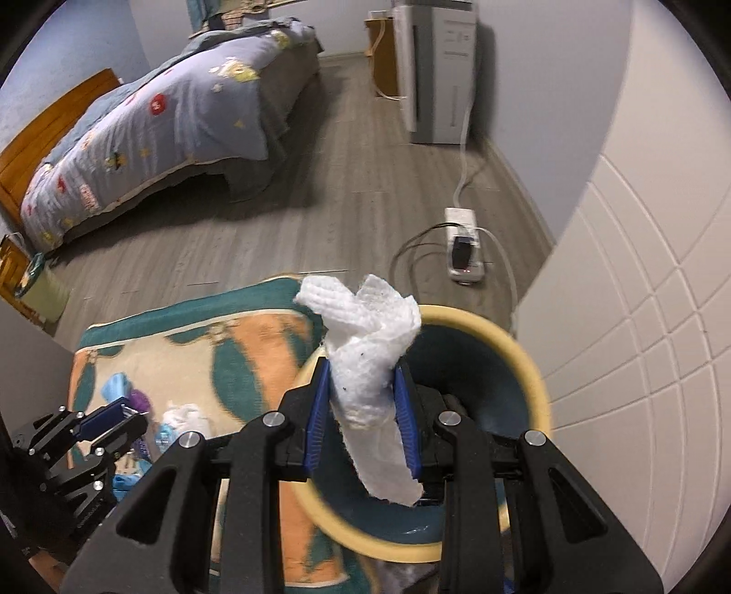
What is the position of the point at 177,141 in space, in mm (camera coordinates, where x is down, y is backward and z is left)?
(-487, -628, 572)

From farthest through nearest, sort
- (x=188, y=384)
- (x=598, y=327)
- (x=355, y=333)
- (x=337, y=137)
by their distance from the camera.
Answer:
1. (x=337, y=137)
2. (x=188, y=384)
3. (x=598, y=327)
4. (x=355, y=333)

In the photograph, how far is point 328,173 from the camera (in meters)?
0.89

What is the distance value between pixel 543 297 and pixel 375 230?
45.5cm

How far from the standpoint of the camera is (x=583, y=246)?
280mm

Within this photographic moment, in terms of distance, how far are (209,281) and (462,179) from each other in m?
0.83

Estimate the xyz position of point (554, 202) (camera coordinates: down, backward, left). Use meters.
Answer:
(-0.230, -0.527, -0.461)

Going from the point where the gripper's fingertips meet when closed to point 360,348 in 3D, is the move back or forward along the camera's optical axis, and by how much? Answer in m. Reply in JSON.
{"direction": "back", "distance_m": 0.021}

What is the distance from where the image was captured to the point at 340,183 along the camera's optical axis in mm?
851

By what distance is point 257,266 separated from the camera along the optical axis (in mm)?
704

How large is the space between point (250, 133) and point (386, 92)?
1.04 meters

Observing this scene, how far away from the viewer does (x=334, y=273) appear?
664 mm

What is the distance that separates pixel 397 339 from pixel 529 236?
727 millimetres

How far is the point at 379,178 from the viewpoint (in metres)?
0.85

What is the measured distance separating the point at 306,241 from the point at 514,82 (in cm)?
77.7

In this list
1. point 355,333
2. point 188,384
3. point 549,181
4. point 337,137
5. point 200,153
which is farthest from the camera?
point 337,137

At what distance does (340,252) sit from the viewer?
694mm

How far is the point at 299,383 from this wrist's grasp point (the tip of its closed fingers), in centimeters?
15.0

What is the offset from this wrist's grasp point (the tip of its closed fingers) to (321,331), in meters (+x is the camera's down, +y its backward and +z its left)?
(0.007, -0.244, 0.055)

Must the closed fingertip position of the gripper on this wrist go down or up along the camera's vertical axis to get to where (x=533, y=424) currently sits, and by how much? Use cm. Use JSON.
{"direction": "down", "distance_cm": 8.7}

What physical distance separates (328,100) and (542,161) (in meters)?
1.33

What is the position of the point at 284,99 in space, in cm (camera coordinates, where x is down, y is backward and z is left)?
(-87.0, -96.4, 33.8)

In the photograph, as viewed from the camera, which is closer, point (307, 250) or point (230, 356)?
point (230, 356)

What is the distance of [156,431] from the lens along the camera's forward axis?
0.890 feet

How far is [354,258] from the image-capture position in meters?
0.68

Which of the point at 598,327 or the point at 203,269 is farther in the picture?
the point at 203,269

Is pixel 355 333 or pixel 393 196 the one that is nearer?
pixel 355 333
